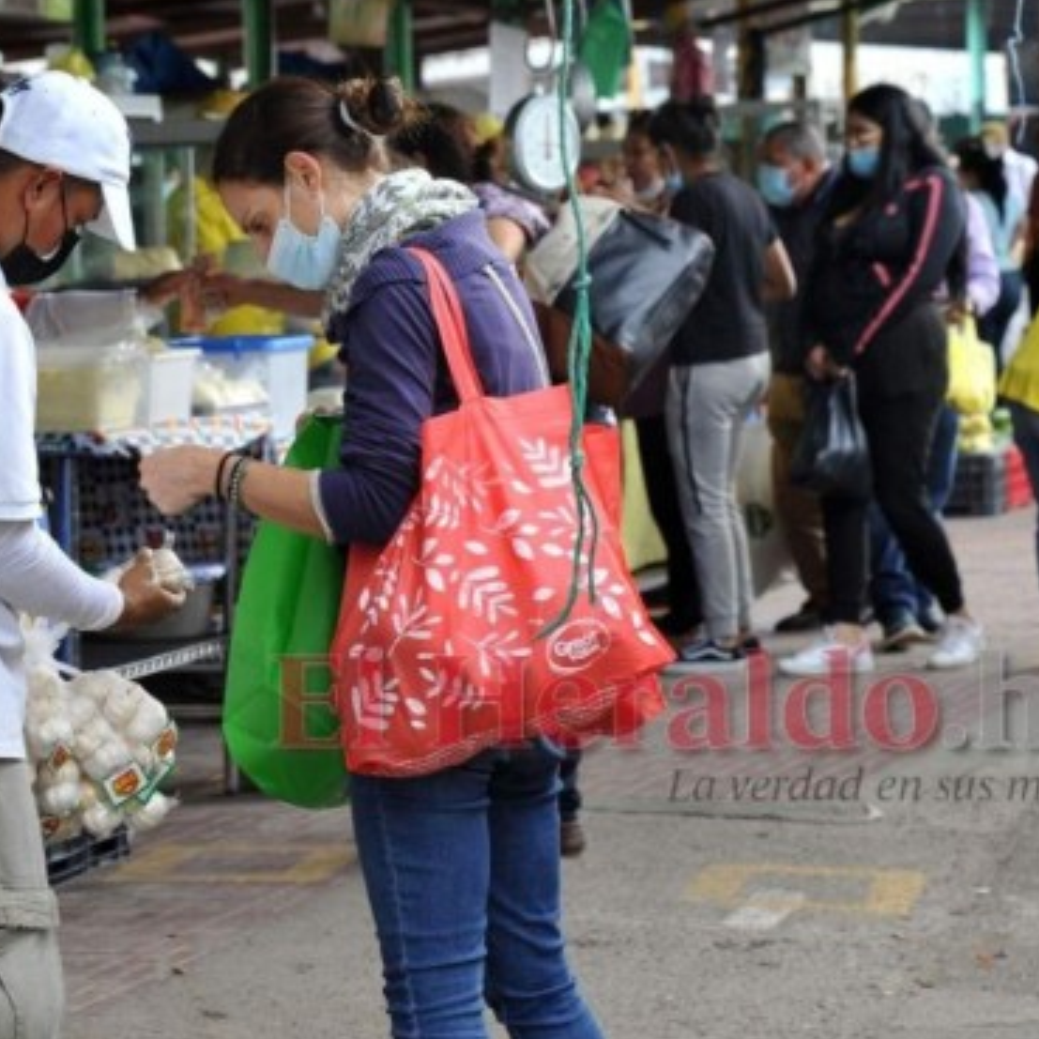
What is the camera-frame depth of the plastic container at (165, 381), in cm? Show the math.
Edges: (170, 346), (161, 424)
Physical size across the view ~ 21.4 cm
Apparent size = sqrt((170 - 161)**2 + (424 - 346)**2) = 79 px
Focal length ~ 2840 px
Depth = focal length * physical size / apparent size = 2840 * 21.4 / 79 = 769.3 cm
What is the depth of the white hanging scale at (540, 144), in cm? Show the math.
Edges: (544, 92), (544, 196)
Physical size across the view ~ 33.6 cm
Apparent size = 196 - 92 = 104 px
Depth = focal length * physical size / apparent size = 2840 * 33.6 / 104 = 917.5 cm
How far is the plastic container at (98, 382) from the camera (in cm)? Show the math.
Edges: (37, 387), (143, 387)
Physical size across the view ~ 28.2 cm
Apparent size = 143 - 37 = 106 px
Depth = focal length * physical size / apparent size = 2840 * 28.2 / 106 = 755.5 cm
